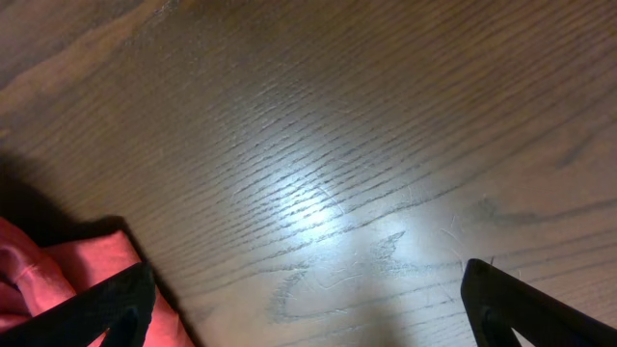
What is the remaining forward travel for the fingers to reach the cloth at x=54, y=271?
For the fingertips to be even with the cloth at x=54, y=271, the arm must advance 8.2 cm.

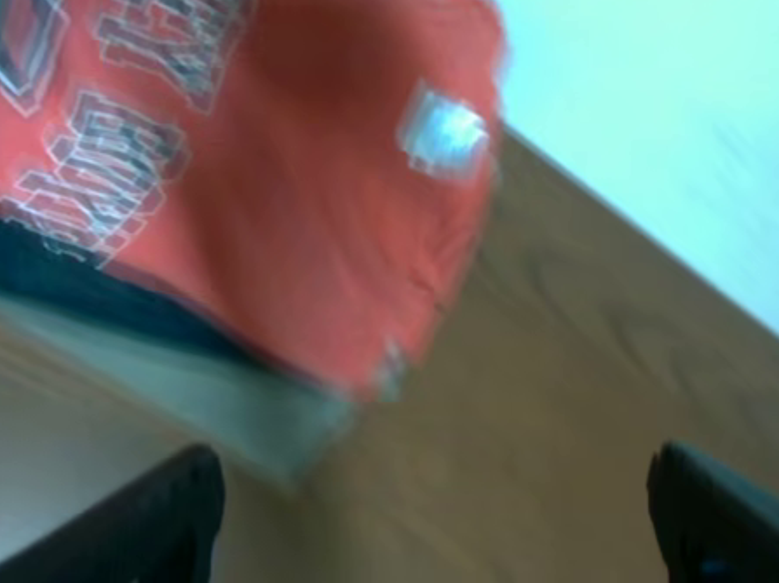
What is the remaining forward travel for the fingers to reach the T-shirt at x=230, y=131?
For the fingertips to be even with the T-shirt at x=230, y=131, the arm must advance 19.4 cm.

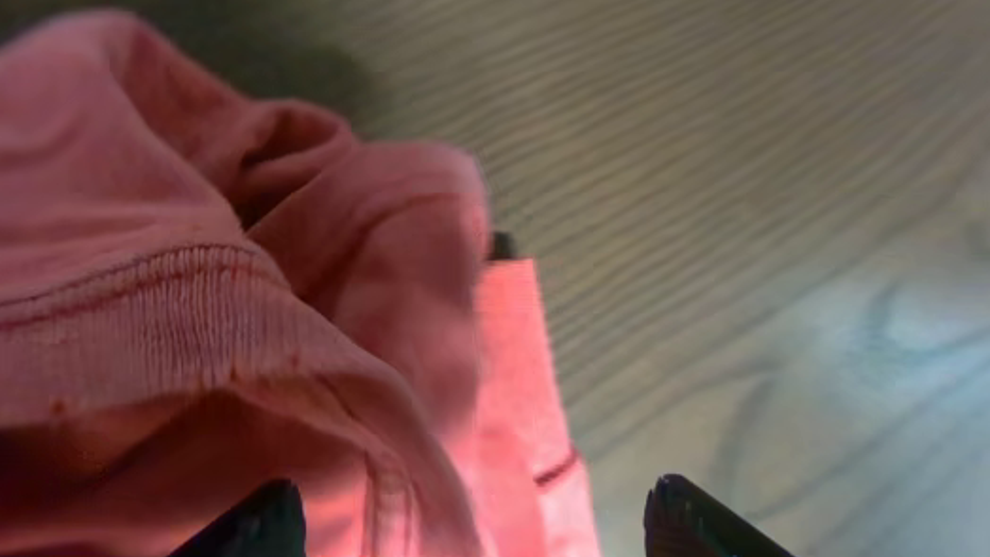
What is the remaining forward travel for the fingers to reach the cloth at x=193, y=310?
For the fingertips to be even with the cloth at x=193, y=310, the arm must advance 1.2 cm.

